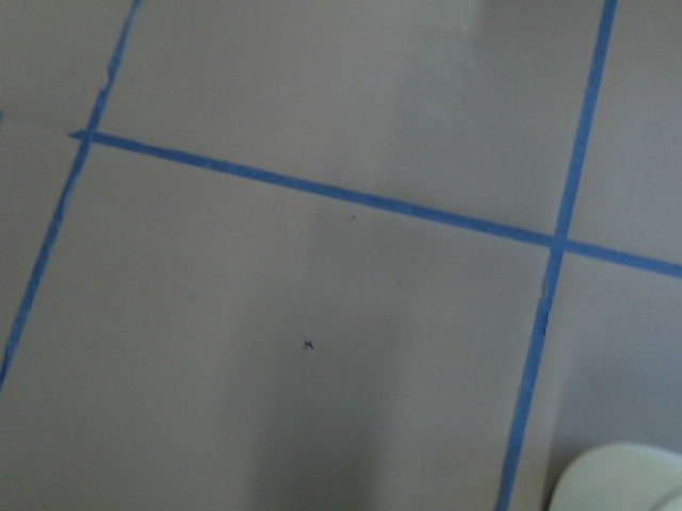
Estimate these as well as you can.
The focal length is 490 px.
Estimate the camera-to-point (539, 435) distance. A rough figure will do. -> Approx. 0.36 m
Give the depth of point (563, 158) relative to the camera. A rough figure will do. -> Approx. 0.39 m
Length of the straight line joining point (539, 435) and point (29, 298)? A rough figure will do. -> Approx. 0.42 m
